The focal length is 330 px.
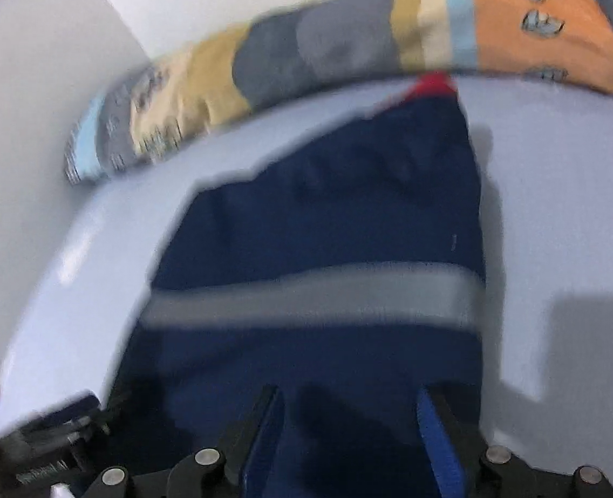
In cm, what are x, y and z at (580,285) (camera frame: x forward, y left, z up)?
(14.5, -15.8, -1.4)

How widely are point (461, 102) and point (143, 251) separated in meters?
0.397

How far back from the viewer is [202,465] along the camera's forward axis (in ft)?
0.214

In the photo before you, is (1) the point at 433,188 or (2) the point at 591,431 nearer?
(2) the point at 591,431

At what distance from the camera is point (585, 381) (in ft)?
0.371

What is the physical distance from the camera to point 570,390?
0.377 feet

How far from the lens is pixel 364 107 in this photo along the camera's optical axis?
368mm

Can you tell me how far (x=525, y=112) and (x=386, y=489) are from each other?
13.40 inches

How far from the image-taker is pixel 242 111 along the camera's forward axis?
1.538 ft

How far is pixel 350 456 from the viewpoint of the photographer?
11.4cm

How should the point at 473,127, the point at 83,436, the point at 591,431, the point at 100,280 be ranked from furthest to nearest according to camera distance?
the point at 100,280, the point at 473,127, the point at 83,436, the point at 591,431

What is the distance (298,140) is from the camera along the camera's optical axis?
376 mm

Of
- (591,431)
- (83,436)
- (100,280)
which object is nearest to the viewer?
(591,431)

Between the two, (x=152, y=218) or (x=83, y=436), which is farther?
(x=152, y=218)

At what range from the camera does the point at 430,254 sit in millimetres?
152

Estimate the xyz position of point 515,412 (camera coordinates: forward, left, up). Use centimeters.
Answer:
(12.3, -10.0, -7.6)

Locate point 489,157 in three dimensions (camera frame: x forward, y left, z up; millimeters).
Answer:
(241, -147, 82)

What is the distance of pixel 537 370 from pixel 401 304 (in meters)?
0.081

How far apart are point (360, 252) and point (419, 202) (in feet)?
0.143

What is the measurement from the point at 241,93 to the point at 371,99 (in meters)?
0.184

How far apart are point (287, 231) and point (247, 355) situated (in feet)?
0.259

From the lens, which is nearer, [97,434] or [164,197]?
[97,434]

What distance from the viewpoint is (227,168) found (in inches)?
15.96
